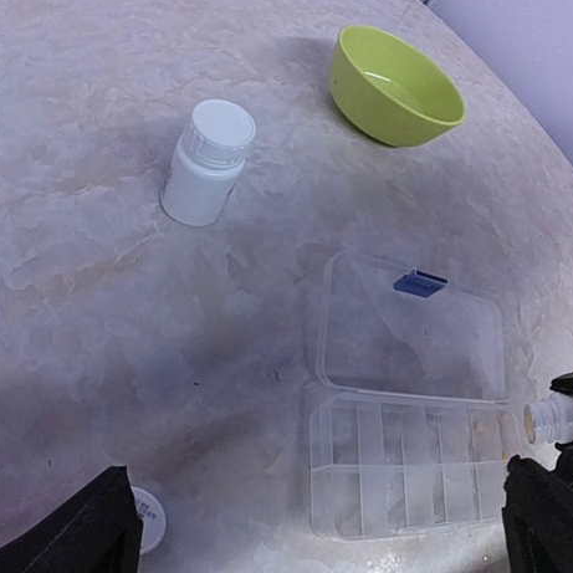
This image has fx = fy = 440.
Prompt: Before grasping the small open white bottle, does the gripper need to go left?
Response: No.

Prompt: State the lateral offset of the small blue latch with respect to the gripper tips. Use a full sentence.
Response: Measured left/right from the fingertips, the small blue latch sits 0.060 meters to the right.

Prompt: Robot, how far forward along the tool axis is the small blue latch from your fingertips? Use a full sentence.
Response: The forward offset of the small blue latch from the gripper's fingertips along the tool axis is 0.157 meters.

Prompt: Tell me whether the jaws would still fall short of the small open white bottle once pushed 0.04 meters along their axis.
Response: Yes.

